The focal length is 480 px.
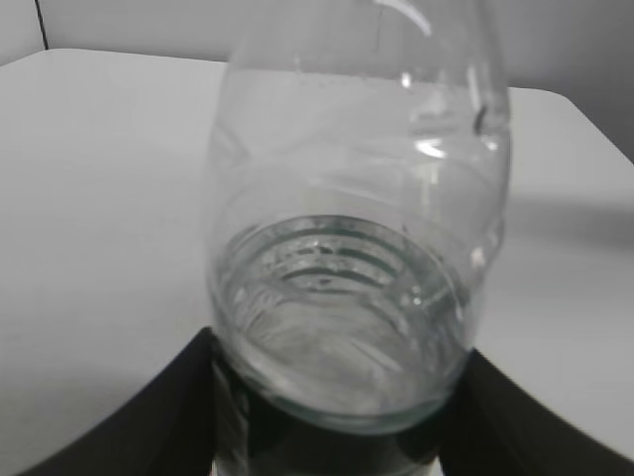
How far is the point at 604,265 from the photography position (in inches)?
11.10

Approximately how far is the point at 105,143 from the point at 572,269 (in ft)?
1.054

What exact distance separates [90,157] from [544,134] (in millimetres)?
368

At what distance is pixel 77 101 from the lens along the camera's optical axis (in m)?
0.409

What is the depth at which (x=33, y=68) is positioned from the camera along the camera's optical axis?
1.480ft

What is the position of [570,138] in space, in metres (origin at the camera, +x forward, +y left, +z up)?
(0.433, -0.221, 0.076)

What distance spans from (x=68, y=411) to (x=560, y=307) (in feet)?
0.734

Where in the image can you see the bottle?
(353, 258)

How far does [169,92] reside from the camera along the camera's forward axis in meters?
0.452

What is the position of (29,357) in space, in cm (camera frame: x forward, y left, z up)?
(20.1, 11.9, -5.5)

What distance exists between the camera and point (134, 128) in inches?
15.17

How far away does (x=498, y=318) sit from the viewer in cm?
23.1

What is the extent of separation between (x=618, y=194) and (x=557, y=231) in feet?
0.307

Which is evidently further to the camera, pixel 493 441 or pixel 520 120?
pixel 520 120

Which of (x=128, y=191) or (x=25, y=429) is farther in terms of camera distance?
(x=128, y=191)

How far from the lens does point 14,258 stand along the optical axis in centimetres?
24.8

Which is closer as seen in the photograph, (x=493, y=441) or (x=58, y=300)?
(x=493, y=441)

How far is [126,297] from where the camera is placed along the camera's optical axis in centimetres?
23.6
